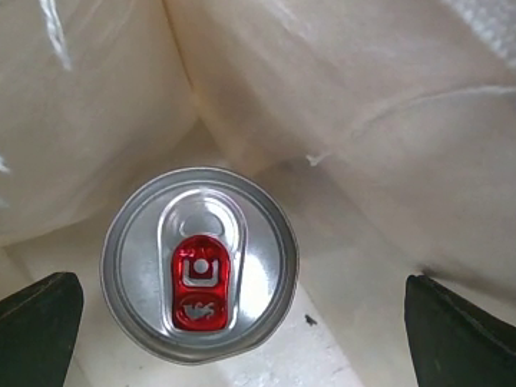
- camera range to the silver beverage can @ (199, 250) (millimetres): 146
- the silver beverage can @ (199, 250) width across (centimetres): 5.1
